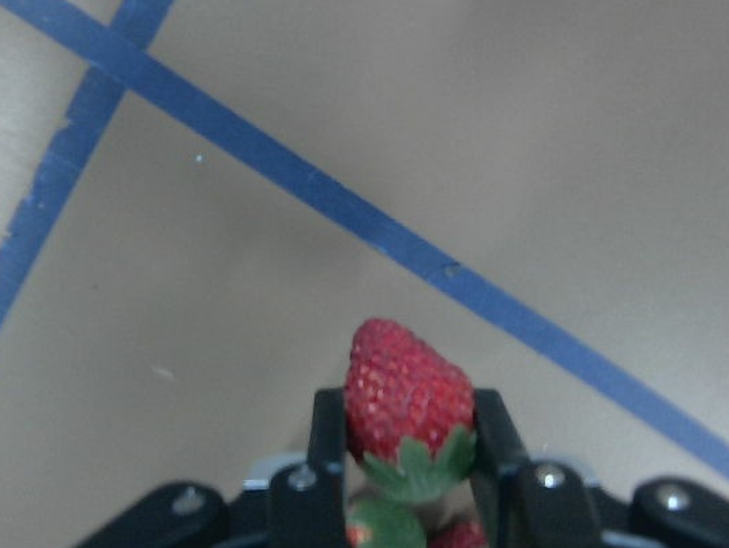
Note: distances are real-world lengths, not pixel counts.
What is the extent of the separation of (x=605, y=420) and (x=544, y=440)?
2.0cm

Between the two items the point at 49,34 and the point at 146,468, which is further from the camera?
the point at 146,468

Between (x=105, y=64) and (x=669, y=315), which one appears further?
(x=669, y=315)

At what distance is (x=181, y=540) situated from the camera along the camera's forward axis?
97mm

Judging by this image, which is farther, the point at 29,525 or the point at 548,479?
the point at 29,525

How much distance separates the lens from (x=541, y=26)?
15.0 centimetres

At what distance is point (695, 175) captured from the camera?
16.5cm

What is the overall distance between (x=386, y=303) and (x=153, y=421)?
0.08 metres

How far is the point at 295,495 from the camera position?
10.7 centimetres

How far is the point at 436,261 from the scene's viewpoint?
17.4 centimetres

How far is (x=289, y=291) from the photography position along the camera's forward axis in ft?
0.58

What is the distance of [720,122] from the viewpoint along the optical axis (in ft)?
0.52

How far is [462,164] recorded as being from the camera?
0.16 metres

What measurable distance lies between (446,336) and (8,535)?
16.3cm

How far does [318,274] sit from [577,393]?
87mm

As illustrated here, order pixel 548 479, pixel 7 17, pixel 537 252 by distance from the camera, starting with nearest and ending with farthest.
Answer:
pixel 548 479, pixel 7 17, pixel 537 252

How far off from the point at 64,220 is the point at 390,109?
0.09 meters

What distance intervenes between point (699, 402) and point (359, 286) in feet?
0.37

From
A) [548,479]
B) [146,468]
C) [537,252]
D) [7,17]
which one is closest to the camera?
[548,479]

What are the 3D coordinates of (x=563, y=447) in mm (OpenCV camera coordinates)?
(63, 55, 201)

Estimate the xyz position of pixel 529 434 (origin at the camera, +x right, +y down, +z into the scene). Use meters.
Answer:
(0.051, 0.050, 0.199)

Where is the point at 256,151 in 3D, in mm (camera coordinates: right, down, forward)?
(-27, -31, 161)

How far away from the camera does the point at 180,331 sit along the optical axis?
0.18 metres
